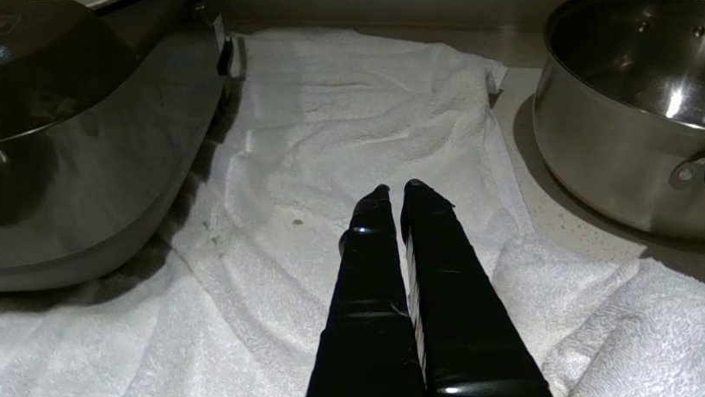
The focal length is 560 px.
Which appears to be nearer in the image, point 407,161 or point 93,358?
point 93,358

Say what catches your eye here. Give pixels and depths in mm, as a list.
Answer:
- cooker (7, 121): 280 mm

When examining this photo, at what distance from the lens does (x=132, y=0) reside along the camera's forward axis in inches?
15.04

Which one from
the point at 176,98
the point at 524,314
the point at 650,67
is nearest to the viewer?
the point at 524,314

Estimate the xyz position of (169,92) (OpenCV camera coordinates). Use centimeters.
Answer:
(-12.4, -7.1, 37.6)

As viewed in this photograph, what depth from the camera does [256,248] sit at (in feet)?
1.34

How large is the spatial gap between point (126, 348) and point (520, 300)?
0.26 m

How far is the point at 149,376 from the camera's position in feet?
1.10

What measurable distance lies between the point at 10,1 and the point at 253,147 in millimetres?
233

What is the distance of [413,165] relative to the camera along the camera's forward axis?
19.39 inches

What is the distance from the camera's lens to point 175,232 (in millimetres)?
427

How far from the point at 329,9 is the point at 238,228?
34.9 cm

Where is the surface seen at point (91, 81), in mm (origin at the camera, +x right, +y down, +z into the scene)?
(-143, -64, 306)

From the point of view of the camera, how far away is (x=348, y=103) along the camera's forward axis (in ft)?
1.81

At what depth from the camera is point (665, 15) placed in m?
0.52

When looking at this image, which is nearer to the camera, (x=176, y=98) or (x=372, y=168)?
(x=176, y=98)

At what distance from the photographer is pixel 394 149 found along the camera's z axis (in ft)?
1.66

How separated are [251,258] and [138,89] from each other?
0.14 metres
